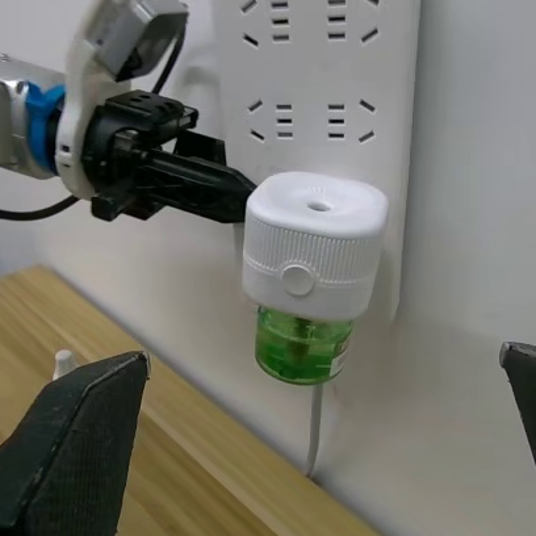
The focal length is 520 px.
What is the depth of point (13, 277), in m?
0.70
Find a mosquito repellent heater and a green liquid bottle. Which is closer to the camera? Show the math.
Mosquito repellent heater: at (314, 248), depth ≈ 19.5 cm
Green liquid bottle: at (304, 344), depth ≈ 22.6 cm
Compare the depths: 19.5 < 22.6
Closer to the camera: mosquito repellent heater
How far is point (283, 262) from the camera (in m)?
0.20
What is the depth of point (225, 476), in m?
0.44
